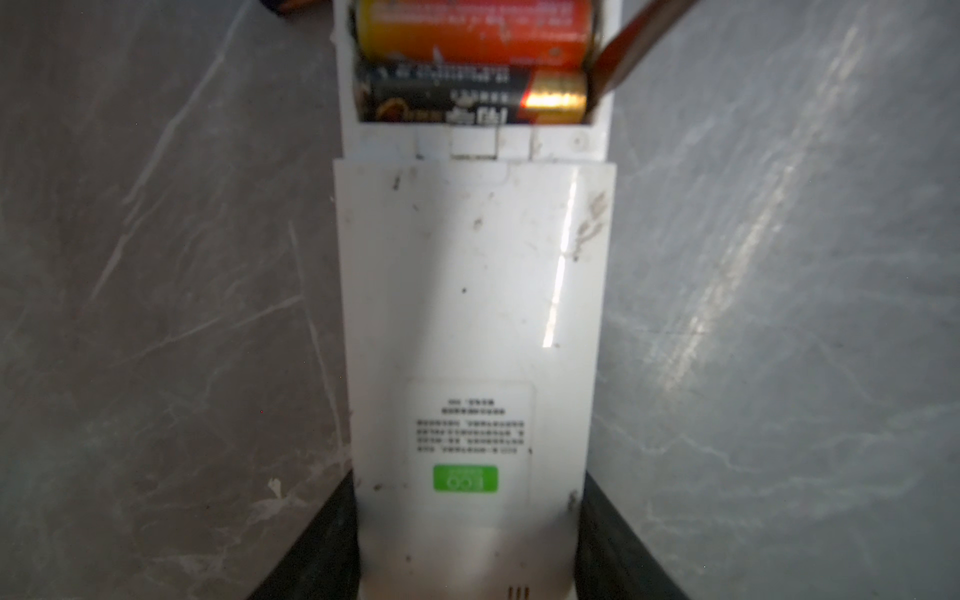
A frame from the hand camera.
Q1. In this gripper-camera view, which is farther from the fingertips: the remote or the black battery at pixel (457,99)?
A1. The black battery

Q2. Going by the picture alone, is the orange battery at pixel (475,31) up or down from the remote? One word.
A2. Up

